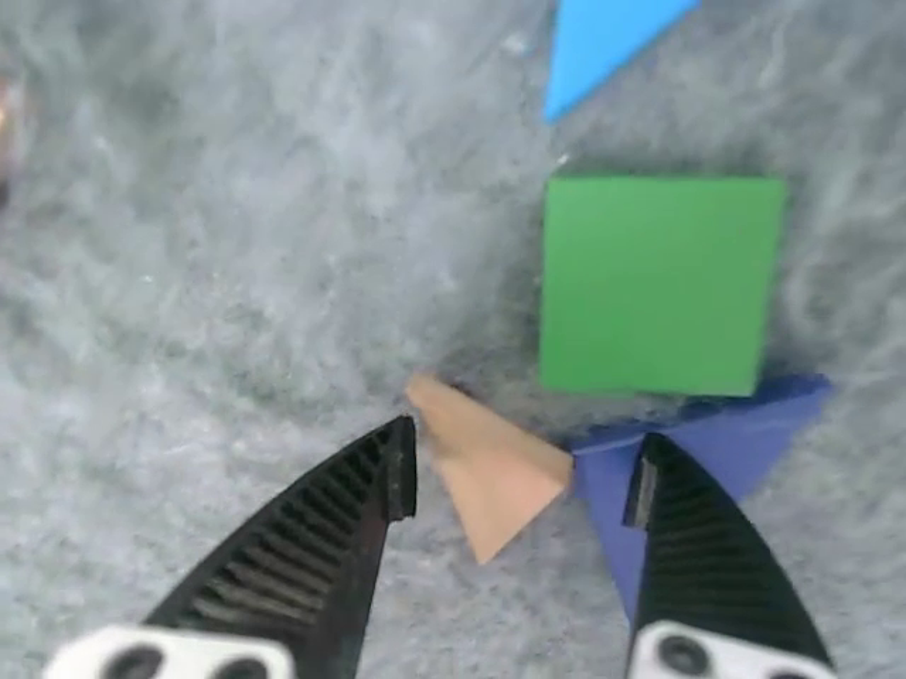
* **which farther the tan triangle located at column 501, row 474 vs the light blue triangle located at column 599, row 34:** the tan triangle
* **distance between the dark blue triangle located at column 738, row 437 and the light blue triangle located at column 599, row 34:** 7 cm
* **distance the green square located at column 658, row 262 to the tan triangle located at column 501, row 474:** 5 cm
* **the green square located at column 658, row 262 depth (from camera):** 9 cm
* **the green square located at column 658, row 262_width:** 3 cm
